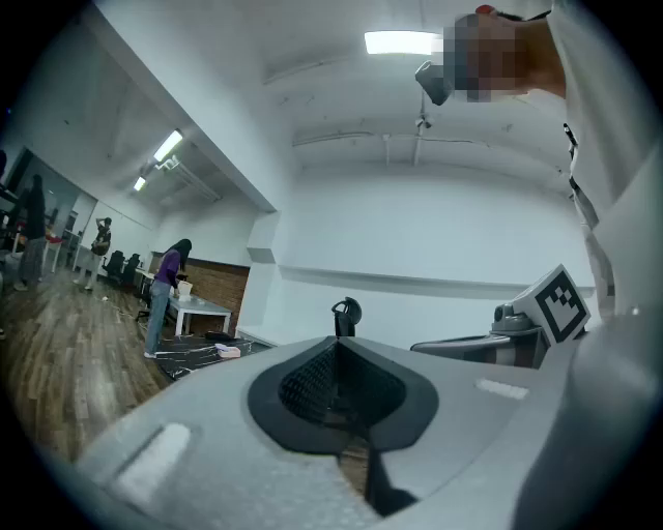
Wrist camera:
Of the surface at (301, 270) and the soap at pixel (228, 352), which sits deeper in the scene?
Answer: The surface at (301, 270) lies farther out.
